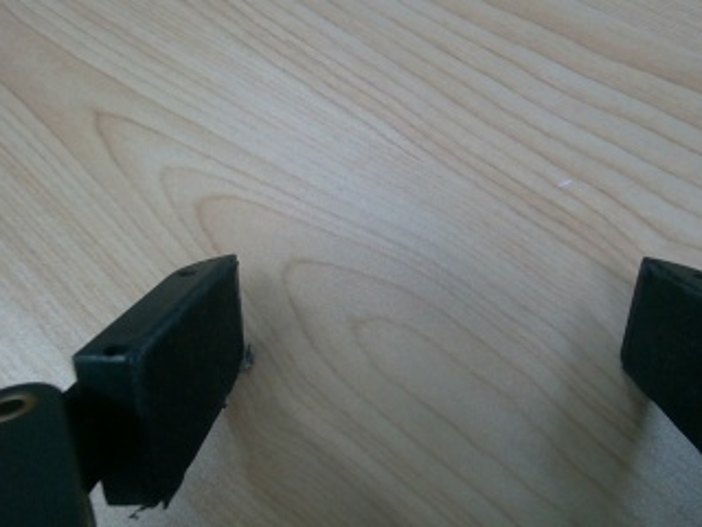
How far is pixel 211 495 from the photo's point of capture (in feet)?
0.30

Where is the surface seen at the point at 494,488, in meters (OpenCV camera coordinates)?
(0.027, 0.042, 0.088)

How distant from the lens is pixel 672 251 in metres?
0.11

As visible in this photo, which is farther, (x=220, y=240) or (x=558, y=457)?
(x=220, y=240)

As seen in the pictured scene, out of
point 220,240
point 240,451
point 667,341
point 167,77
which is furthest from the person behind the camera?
point 167,77

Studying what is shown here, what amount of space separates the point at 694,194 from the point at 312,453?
11.1 centimetres

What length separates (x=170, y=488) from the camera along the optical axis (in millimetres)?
68

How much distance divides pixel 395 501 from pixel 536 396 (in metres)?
0.04

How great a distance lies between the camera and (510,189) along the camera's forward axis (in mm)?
118

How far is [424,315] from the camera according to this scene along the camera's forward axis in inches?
4.11

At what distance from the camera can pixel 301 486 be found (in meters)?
0.09

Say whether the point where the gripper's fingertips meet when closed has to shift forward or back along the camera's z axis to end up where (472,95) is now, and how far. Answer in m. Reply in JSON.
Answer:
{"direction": "forward", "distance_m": 0.022}

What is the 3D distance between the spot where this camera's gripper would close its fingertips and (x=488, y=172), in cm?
3.7

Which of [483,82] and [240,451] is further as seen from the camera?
[483,82]

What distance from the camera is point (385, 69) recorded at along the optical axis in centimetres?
14.1

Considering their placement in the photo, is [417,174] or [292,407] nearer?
[292,407]

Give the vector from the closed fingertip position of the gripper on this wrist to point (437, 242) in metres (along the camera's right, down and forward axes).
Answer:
(0.004, -0.011, 0.001)

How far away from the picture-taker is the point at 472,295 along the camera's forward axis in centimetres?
10.6

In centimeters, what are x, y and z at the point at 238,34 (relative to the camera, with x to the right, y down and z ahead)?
(-3.5, -7.2, 15.2)

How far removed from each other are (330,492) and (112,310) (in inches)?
2.46

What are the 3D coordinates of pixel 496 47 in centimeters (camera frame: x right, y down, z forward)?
(4.5, -6.6, 14.2)

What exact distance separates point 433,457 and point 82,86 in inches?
5.54

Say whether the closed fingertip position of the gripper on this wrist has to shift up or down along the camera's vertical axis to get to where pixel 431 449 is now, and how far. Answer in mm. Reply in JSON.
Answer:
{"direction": "down", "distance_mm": 30}

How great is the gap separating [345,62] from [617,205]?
3.42 inches

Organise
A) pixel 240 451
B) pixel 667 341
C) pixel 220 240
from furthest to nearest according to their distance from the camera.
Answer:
pixel 220 240
pixel 240 451
pixel 667 341

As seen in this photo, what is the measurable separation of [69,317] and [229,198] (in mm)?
45

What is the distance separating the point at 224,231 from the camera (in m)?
0.12
